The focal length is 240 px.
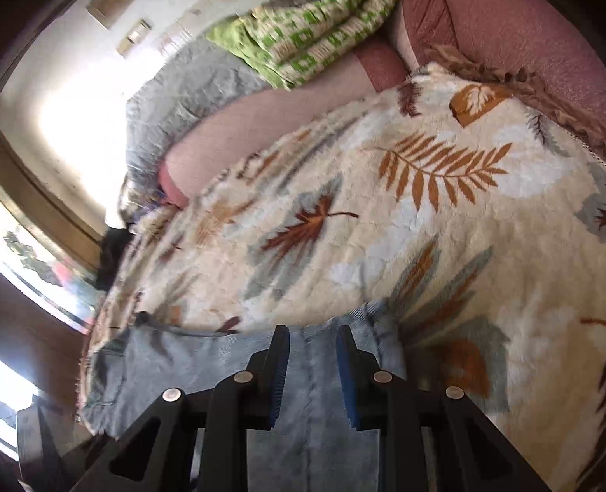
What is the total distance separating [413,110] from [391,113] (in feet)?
0.128

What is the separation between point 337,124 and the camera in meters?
0.413

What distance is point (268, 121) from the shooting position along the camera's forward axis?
0.531 m

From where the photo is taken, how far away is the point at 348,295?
7.14 inches

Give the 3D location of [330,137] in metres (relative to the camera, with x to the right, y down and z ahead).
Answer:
(0.046, -0.191, 0.387)

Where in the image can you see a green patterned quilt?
(306, 38)

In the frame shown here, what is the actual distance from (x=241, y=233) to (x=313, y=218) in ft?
0.414

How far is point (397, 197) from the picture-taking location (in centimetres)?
21.7

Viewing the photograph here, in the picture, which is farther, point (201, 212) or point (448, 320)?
point (201, 212)

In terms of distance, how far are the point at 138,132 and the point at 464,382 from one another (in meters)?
0.890

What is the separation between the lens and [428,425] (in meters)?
0.054

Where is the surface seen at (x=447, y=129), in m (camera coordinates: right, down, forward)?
(0.182, -0.155, 0.239)

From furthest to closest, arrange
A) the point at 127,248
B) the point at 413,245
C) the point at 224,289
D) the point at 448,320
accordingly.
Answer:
the point at 127,248, the point at 224,289, the point at 413,245, the point at 448,320

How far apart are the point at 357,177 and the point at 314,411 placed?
240 millimetres

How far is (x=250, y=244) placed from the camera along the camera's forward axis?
309 millimetres

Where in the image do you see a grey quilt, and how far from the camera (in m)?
[181,88], 0.480 m

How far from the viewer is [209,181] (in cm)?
64.9

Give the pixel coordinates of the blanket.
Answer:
(423, 228)

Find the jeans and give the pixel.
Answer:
[190, 364]

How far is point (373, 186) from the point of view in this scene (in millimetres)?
244

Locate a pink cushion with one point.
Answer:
[519,35]
